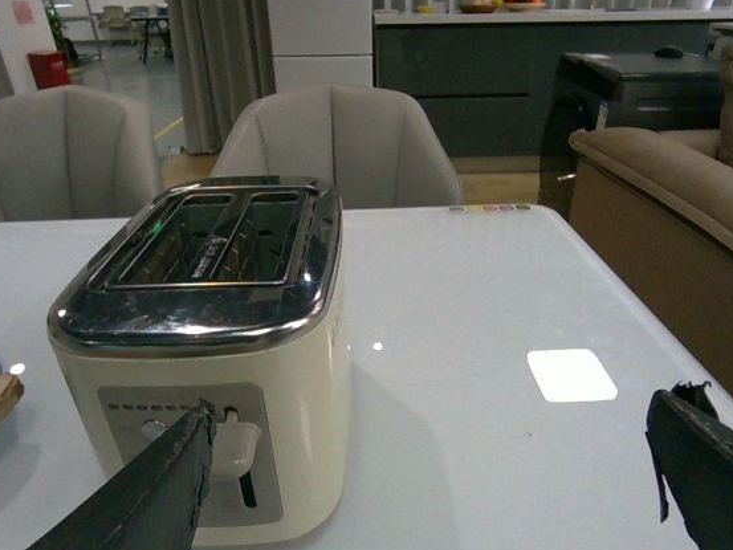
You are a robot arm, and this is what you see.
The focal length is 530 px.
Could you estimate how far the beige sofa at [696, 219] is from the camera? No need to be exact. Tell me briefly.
113cm from the camera.

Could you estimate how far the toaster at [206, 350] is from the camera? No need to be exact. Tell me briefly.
25cm from the camera.

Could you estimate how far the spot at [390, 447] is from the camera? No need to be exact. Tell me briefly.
43cm from the camera.

